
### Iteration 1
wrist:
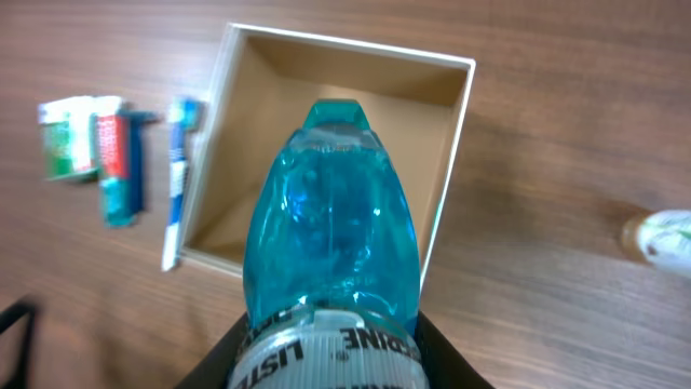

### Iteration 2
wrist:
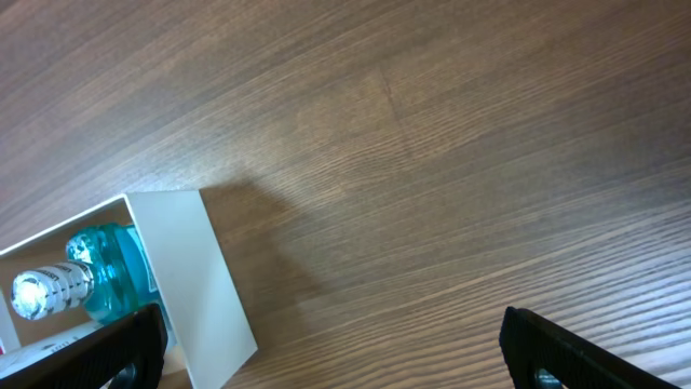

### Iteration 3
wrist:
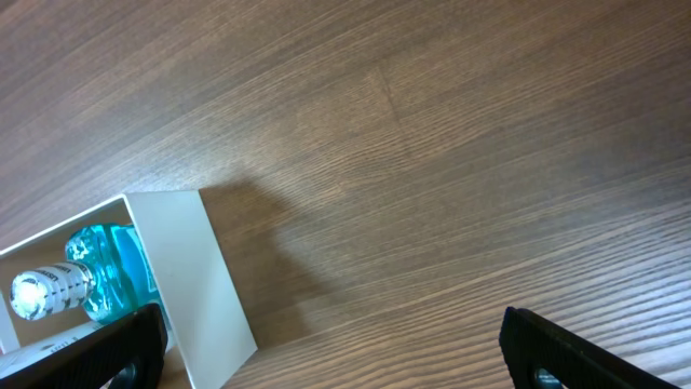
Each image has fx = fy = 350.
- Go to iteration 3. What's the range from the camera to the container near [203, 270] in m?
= 0.337
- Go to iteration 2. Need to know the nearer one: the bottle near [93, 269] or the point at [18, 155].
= bottle near [93, 269]
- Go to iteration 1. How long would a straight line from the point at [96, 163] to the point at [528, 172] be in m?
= 0.452
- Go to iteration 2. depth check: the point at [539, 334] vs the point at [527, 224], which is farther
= point at [527, 224]
